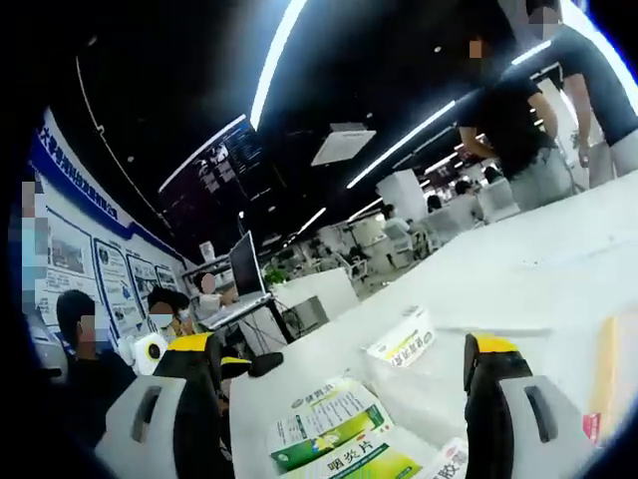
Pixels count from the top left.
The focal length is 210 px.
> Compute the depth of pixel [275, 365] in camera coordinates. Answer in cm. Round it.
44 centimetres
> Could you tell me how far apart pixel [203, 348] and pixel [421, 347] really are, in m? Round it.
0.29 metres
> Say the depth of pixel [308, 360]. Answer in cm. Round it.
41 centimetres
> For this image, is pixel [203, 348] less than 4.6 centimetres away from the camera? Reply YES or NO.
NO
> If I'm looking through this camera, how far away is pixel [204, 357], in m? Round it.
0.07 metres
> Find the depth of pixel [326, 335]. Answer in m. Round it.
0.53 metres
